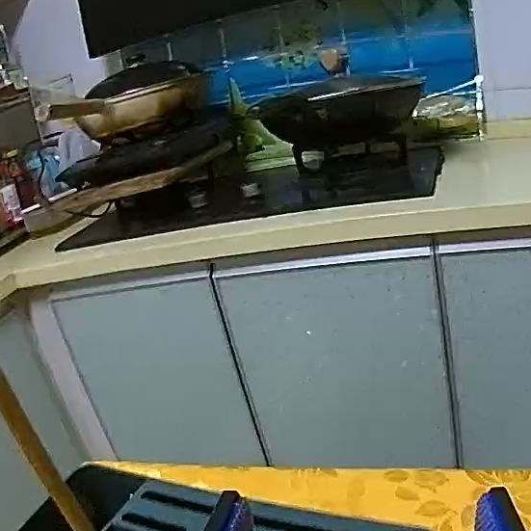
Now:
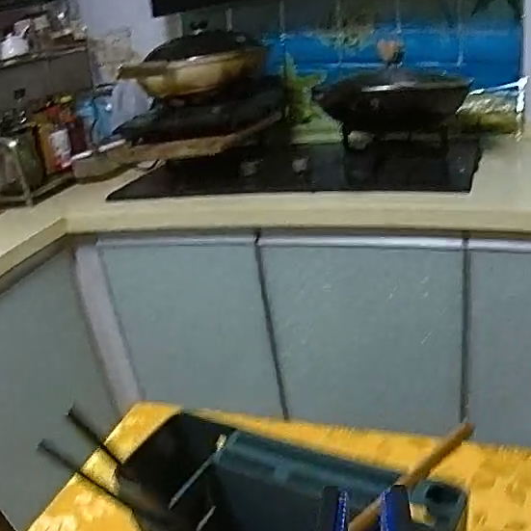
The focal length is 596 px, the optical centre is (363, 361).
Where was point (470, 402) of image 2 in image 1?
[462, 423]
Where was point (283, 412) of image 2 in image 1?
[262, 456]
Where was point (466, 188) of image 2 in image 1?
[430, 192]
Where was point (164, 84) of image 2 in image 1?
[102, 122]
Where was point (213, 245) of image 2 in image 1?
[167, 284]
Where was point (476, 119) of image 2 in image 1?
[435, 124]
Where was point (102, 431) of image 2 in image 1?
hidden
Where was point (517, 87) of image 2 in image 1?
[474, 85]
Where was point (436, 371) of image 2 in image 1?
[420, 394]
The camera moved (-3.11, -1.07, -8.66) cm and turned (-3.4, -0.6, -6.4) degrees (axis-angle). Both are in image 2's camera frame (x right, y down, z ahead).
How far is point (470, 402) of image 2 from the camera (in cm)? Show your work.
In image 1: (462, 423)
Lens distortion: small
Without the rotation = (462, 423) rotated by (3.4, 0.6, 6.4) degrees = (462, 399)
Parallax in x = 462 − 470 = -8 px, too small to triangulate
Depth ≈ 110.7 cm
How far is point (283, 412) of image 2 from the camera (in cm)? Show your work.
In image 1: (262, 456)
Lens distortion: small
Without the rotation = (262, 456) rotated by (3.4, 0.6, 6.4) degrees = (261, 409)
Parallax in x = 261 − 283 = -22 px
Pixels from centre = 261 − 363 = -102 px
Depth = (focal length × move right − pixels from centre × move ahead) ÷ parallax = (596 × (-3.11) − (-102) × (-8.66)) ÷ (-22) = (-1853.56 − 883.32) ÷ (-22) = -2736.88 ÷ (-22) = 124.4 cm
